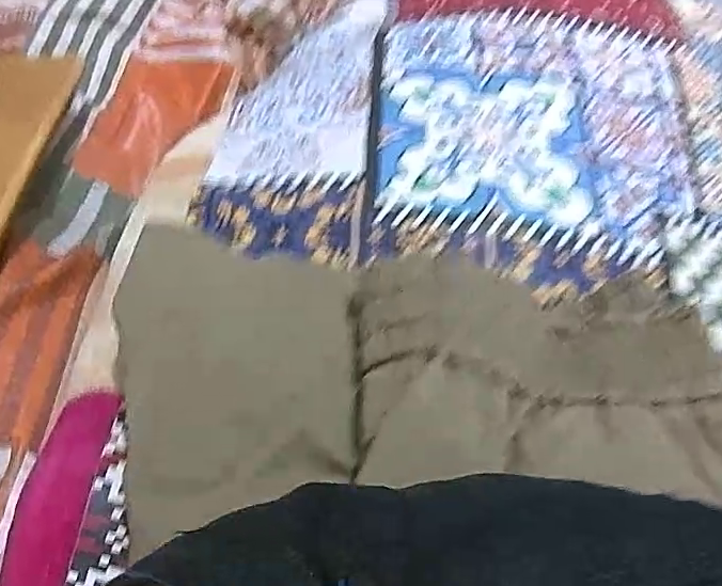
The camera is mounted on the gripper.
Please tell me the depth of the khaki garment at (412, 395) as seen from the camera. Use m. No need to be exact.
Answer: 0.22 m
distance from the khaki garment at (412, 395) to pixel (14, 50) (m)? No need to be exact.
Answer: 0.53 m
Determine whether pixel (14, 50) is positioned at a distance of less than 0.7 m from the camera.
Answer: Yes
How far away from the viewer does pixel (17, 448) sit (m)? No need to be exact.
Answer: 0.31 m
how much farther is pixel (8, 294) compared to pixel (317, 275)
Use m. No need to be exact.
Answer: 0.10 m
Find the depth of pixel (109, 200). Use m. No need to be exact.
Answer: 0.51 m
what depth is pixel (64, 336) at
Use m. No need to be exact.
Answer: 0.38 m
